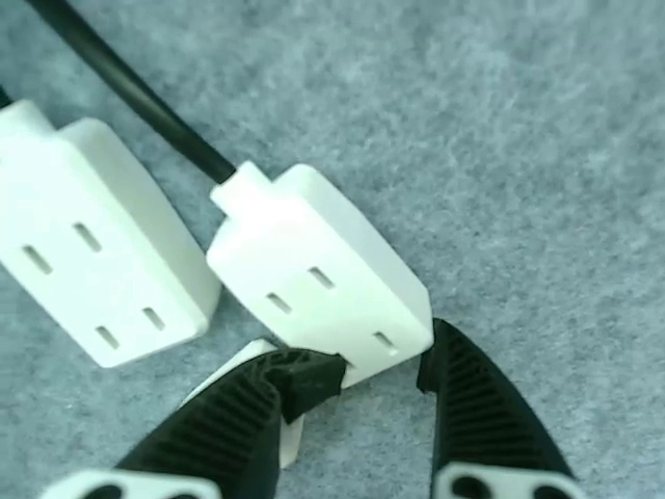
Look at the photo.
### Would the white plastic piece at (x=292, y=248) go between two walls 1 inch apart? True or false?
False.

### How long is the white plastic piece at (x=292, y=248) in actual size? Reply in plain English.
Approximately 2.8 inches.

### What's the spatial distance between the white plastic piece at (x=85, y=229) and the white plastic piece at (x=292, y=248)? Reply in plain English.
2.2 inches or so.

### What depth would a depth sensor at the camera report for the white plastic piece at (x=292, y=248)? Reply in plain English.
Approximately 4.8 inches.

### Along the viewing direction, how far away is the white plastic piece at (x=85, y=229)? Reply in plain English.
It's about 4.9 inches away.

